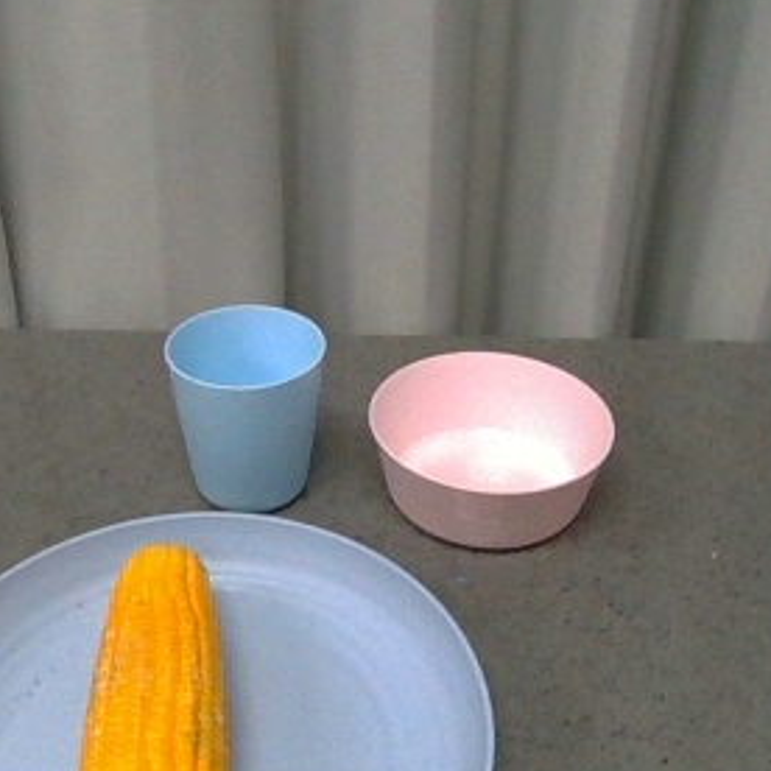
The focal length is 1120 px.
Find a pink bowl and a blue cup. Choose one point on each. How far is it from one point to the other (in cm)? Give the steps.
Pink bowl: pixel (493, 439), depth ~ 59.4 cm
Blue cup: pixel (244, 364), depth ~ 57.0 cm
Difference across the image ~ 13.7 cm
Depth difference = 59.4 - 57.0 = 2.4 cm
Distance = sqrt(difference across the image**2 + depth difference**2) = sqrt(13.7**2 + 2.4**2) = 13.9 cm
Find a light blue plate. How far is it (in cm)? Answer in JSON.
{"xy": [361, 738], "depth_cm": 42.7}
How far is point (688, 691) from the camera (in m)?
0.452
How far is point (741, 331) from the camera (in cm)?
70.8
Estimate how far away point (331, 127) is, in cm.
66.2
